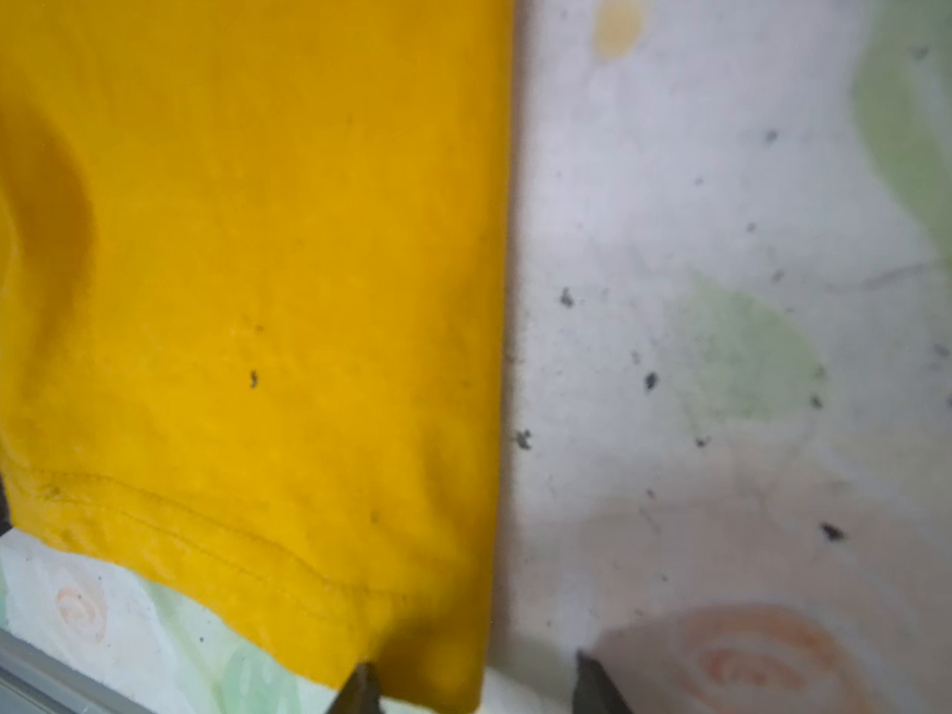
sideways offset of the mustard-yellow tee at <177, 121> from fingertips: 5.4 cm to the left
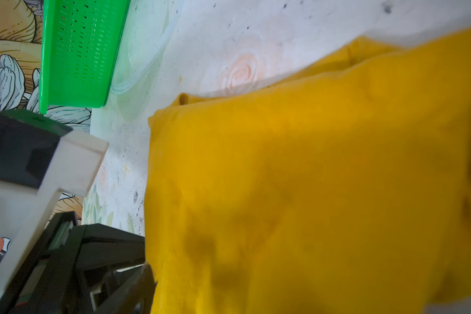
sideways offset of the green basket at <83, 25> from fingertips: 23.4 cm to the left
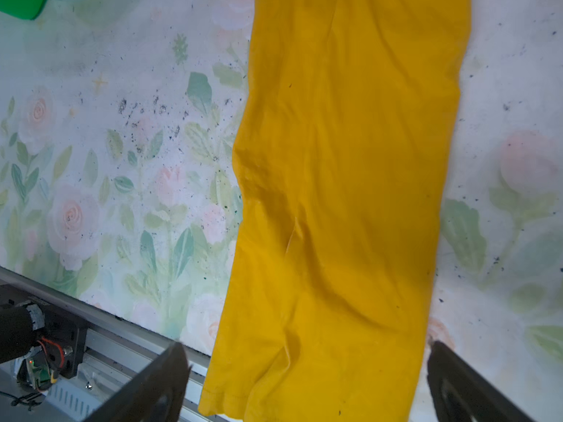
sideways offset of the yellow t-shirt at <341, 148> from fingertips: 3.4 cm to the right
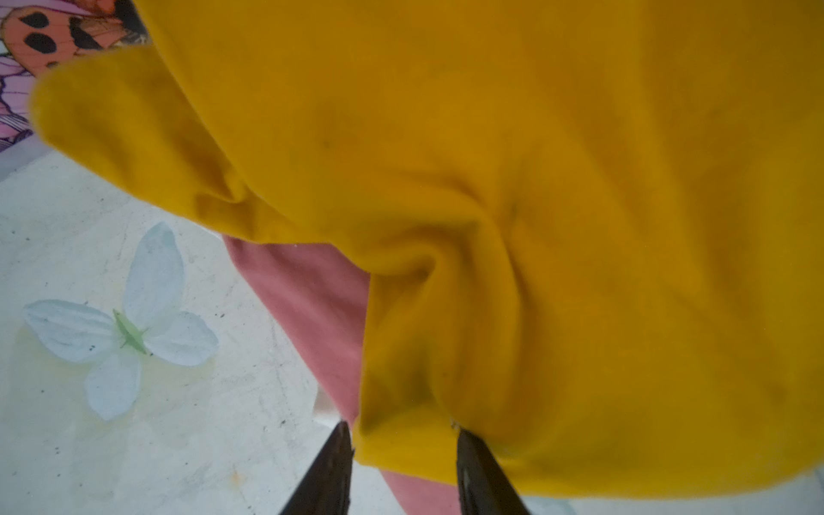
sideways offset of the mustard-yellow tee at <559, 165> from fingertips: 4.7 cm to the right
